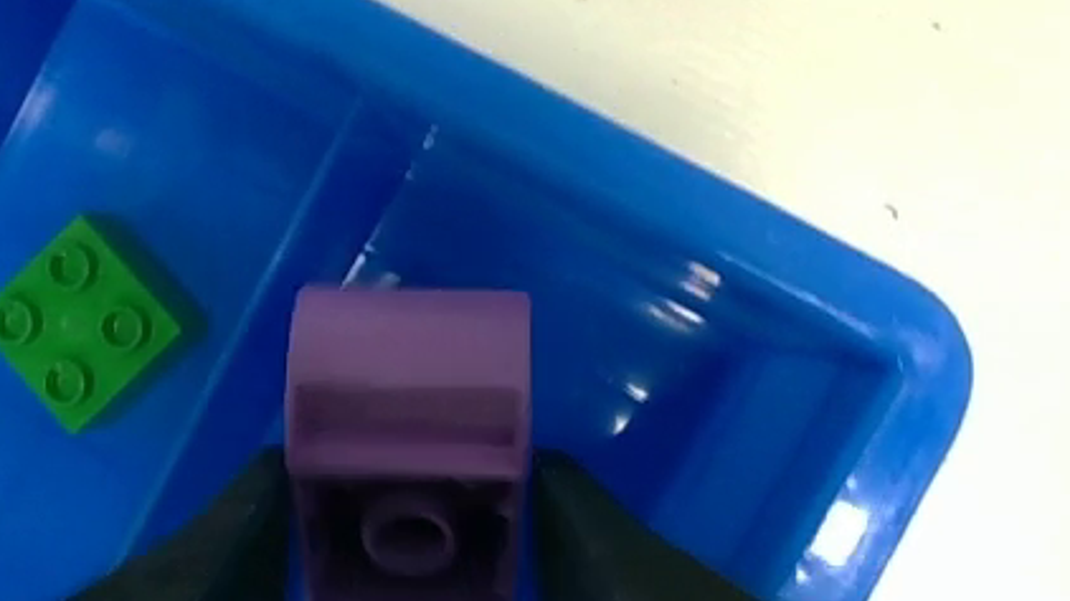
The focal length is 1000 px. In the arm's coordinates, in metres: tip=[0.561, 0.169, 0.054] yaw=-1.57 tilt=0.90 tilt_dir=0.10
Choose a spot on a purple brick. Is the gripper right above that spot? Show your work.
Purple brick: at (412, 439)
Spot straight below the gripper: (410, 468)
Gap right in the picture ≈ 0.002 m
Gap up in the picture ≈ 0.006 m
Picture right, in the arm's axes = (cos(yaw), sin(yaw)) = (cos(-1.57), sin(-1.57)) = (0.001, -1.000)
Picture up, in the arm's axes = (-sin(yaw), cos(yaw)) = (1.000, 0.001)
Move = gap right * picture right + gap up * picture up = 0.002 * (0.001, -1.000) + 0.006 * (1.000, 0.001) = (0.006, -0.002) m
New position = tip + move = (0.561, 0.169) + (0.006, -0.002) = (0.567, 0.167) m
Distance to move = sqrt(0.006^2 + (-0.002)^2) = 0.006 m
Lined up (within 0.02 m)? 0.006 < 0.02, so yes
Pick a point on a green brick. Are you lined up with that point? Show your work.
Green brick: at (84, 320)
Spot straight below the gripper: (410, 468)
Gap right in the picture ≈ -0.070 m
Gap up in the picture ≈ 0.024 m
Picture right, in the arm's axes = (cos(yaw), sin(yaw)) = (cos(-1.57), sin(-1.57)) = (0.001, -1.000)
Picture up, in the arm's axes = (-sin(yaw), cos(yaw)) = (1.000, 0.001)
Move = gap right * picture right + gap up * picture up = -0.070 * (0.001, -1.000) + 0.024 * (1.000, 0.001) = (0.024, 0.070) m
New position = tip + move = (0.561, 0.169) + (0.024, 0.070) = (0.585, 0.239) m
Distance to move = sqrt(0.024^2 + 0.070^2) = 0.074 m
Lined up (within 0.02 m)? 0.074 >= 0.02, so no
